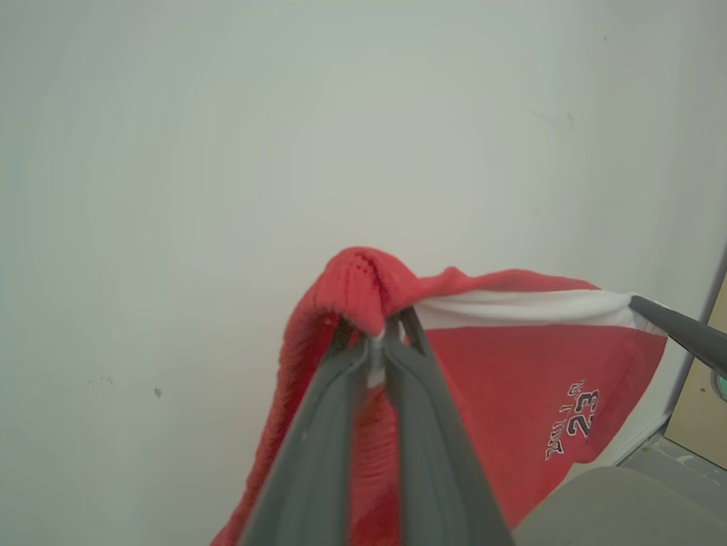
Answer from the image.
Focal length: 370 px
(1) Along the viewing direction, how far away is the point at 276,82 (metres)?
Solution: 0.283 m
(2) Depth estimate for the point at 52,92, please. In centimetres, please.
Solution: 22.2 cm
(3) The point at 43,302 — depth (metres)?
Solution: 0.228 m
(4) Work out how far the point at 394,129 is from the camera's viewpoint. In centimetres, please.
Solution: 34.4 cm
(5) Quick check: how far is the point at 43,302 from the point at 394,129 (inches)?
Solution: 11.8 in
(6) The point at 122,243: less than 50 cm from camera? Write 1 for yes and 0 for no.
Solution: 1
